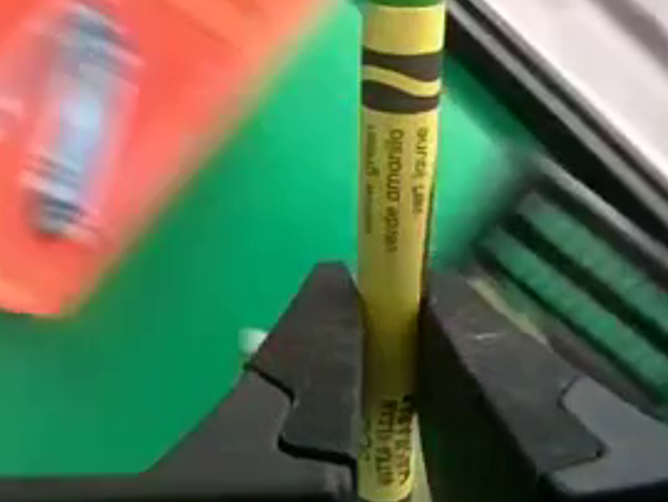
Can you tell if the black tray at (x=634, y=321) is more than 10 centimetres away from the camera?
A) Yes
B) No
A)
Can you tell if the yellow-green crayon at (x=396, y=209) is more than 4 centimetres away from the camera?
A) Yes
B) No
A)
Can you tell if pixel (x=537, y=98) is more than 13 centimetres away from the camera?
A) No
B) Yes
B)
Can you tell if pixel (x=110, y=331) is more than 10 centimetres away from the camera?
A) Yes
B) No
A)
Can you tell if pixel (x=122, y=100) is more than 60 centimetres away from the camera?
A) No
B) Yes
A)
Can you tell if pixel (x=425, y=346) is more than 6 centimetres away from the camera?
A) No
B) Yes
B)
